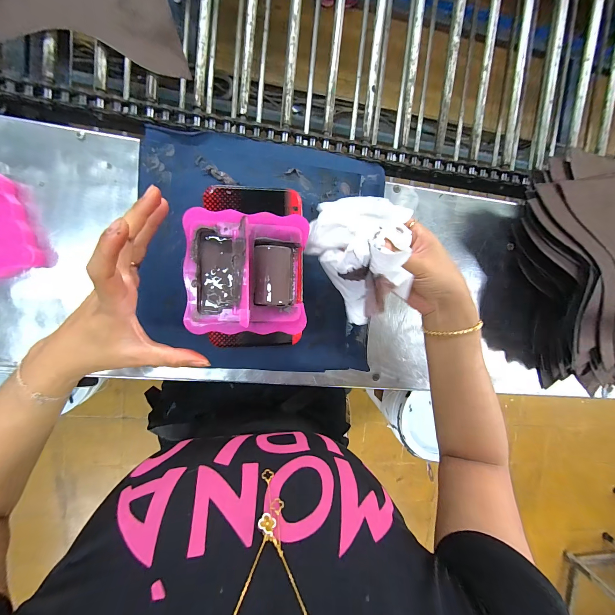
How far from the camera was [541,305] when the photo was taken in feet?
1.313

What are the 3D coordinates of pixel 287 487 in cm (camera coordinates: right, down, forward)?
(-1.6, 14.1, 21.6)

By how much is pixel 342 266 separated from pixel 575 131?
481mm

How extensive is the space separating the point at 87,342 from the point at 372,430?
4.122ft

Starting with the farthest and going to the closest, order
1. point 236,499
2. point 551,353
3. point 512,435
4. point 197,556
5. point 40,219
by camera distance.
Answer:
point 512,435
point 551,353
point 40,219
point 236,499
point 197,556

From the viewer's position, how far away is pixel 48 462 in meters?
1.011

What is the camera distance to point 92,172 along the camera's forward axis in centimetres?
32.8

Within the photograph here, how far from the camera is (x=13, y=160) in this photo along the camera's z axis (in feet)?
1.037

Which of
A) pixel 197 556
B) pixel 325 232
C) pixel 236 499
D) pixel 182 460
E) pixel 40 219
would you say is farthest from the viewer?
pixel 40 219

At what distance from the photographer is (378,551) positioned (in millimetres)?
193

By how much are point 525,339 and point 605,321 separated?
9.7 cm

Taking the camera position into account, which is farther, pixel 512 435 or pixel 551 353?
pixel 512 435

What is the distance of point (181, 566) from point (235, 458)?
0.244 ft

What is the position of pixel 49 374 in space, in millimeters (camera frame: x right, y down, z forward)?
(-209, 54, 224)

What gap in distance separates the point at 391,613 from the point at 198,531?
0.128m

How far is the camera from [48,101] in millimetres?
334

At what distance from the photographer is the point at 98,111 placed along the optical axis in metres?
0.343

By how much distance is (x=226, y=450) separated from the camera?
24.2 centimetres

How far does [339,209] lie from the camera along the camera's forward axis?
296 mm

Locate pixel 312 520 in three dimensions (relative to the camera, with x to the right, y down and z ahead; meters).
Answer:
(0.004, 0.153, 0.199)

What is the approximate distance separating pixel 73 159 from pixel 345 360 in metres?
0.414

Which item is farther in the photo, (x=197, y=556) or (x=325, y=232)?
(x=325, y=232)

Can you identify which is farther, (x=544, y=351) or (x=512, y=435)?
(x=512, y=435)
